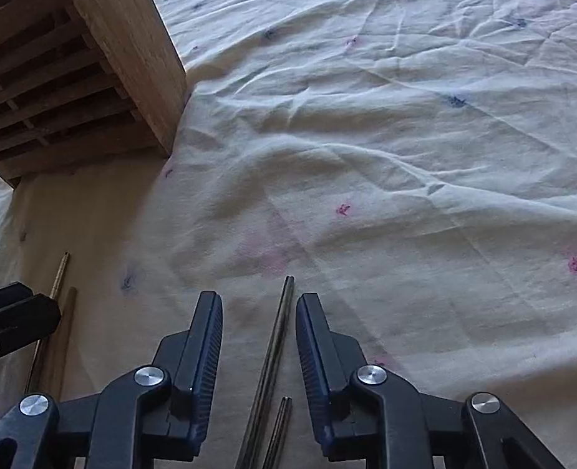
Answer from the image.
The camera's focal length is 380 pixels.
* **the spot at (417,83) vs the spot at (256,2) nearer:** the spot at (417,83)
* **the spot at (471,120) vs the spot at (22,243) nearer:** the spot at (471,120)
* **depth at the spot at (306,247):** 0.15 meters
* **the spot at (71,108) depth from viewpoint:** 0.17 meters
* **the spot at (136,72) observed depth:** 0.16 meters
